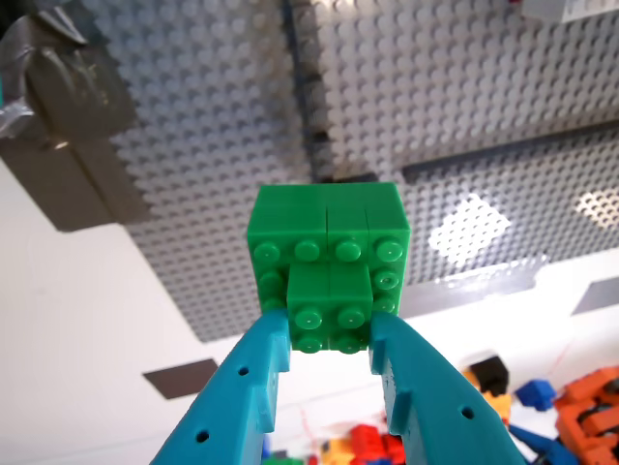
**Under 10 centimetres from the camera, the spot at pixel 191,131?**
No

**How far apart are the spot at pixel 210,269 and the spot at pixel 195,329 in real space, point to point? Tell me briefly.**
Around 6 centimetres, point to point.

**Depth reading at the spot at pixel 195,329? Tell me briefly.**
Roughly 23 centimetres from the viewpoint.

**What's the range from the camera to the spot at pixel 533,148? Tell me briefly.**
Somewhere near 17 centimetres.

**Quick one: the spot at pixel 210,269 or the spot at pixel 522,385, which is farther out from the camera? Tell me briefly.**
The spot at pixel 522,385 lies farther out.

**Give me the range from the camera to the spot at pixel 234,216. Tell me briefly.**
Roughly 18 centimetres from the viewpoint.

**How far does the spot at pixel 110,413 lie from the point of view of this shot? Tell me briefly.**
The spot at pixel 110,413 sits about 29 centimetres away.

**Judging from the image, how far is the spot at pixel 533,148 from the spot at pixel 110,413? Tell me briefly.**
Around 36 centimetres.

